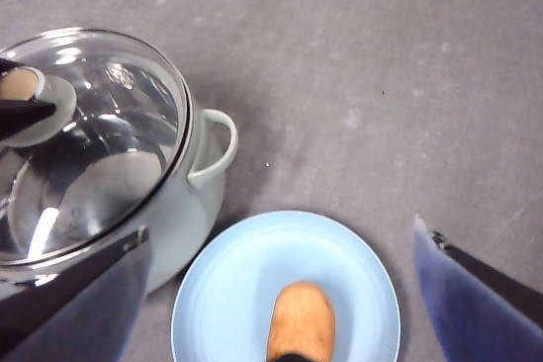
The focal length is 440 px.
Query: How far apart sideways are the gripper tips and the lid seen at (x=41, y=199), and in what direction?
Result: About 25.2 cm left, I think.
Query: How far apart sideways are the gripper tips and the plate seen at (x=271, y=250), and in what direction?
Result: About 1.3 cm left, I think.
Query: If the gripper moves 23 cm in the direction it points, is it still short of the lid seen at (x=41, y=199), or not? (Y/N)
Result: Y
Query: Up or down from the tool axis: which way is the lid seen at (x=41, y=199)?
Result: Move down.
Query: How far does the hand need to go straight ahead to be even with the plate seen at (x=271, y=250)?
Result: About 26.1 cm, forward only.
